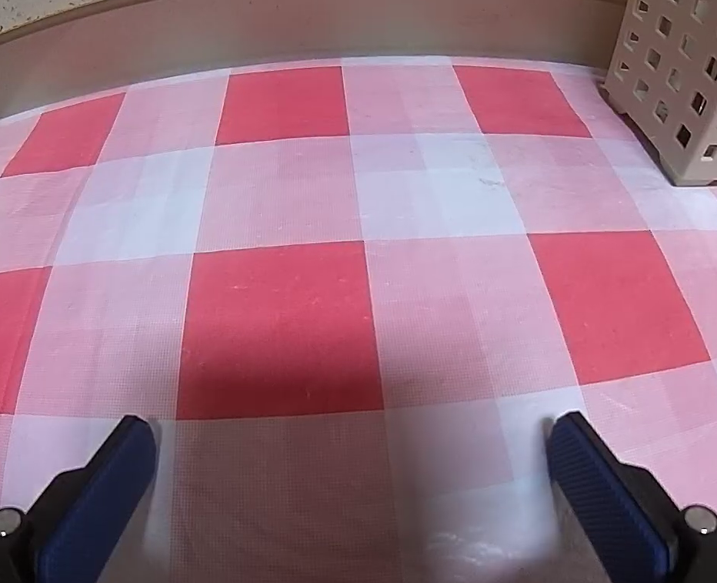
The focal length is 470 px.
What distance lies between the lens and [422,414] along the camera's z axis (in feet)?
0.393

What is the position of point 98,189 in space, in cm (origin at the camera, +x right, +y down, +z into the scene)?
(-10.5, -4.1, 16.9)

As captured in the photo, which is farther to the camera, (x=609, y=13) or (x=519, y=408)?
(x=609, y=13)

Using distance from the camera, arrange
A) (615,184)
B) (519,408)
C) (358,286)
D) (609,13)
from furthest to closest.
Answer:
(609,13) > (615,184) > (358,286) > (519,408)

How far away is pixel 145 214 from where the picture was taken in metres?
0.161

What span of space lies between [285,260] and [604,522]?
11.6 cm

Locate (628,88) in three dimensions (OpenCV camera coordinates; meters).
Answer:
(0.133, -0.099, 0.192)

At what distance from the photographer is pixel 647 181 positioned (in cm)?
17.7

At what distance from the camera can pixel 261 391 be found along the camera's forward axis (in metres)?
0.123

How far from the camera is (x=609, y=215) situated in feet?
0.537

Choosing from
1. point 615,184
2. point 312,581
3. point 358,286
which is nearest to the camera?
point 312,581

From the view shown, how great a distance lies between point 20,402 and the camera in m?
0.116

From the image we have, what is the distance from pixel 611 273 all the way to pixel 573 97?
117 mm

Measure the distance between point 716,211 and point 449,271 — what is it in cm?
13.9

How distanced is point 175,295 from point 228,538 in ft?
0.247

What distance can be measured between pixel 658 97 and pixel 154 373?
0.746 feet

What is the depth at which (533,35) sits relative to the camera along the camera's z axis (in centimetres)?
21.6

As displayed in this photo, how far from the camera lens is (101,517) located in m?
0.078

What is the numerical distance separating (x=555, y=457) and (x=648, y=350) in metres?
0.053

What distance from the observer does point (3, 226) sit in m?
0.159

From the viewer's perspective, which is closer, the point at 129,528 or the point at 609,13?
the point at 129,528

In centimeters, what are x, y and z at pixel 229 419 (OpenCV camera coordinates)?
(-3.4, 3.3, 11.8)
